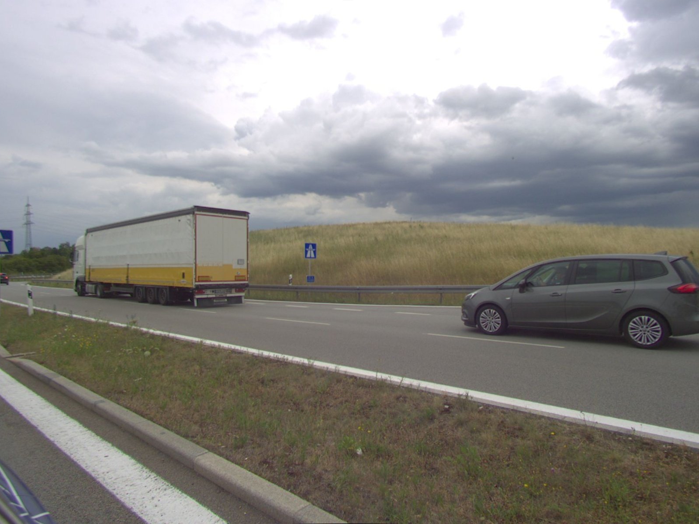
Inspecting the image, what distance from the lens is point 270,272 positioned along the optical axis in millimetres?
32835

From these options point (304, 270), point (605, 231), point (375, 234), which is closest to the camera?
point (304, 270)

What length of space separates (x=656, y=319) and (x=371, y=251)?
29.4 meters

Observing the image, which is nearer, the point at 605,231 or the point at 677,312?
the point at 677,312

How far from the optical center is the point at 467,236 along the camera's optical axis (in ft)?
118

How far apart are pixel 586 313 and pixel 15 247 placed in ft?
57.5

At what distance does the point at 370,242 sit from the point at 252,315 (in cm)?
2532

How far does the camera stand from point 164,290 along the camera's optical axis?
1918cm

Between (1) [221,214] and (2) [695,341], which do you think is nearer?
(2) [695,341]

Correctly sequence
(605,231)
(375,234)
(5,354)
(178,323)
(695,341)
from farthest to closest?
(375,234) → (605,231) → (178,323) → (5,354) → (695,341)

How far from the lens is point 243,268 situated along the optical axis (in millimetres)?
17969

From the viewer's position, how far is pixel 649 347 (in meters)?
7.41

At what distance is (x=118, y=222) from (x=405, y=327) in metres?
18.1

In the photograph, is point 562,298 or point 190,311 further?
point 190,311

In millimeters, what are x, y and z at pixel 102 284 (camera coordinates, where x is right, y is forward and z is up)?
(-15100, 26701, -1341)

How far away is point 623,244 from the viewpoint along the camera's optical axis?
86.8 feet

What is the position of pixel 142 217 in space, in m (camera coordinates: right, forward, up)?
(-9.87, 20.79, 2.05)

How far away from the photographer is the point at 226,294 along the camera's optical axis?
17.6 metres

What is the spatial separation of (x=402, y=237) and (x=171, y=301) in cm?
2483

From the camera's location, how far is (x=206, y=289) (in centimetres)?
1674

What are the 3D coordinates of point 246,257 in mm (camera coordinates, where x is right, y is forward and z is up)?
(-4257, 18062, 184)

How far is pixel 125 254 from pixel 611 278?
852 inches

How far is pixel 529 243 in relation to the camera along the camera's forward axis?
1198 inches
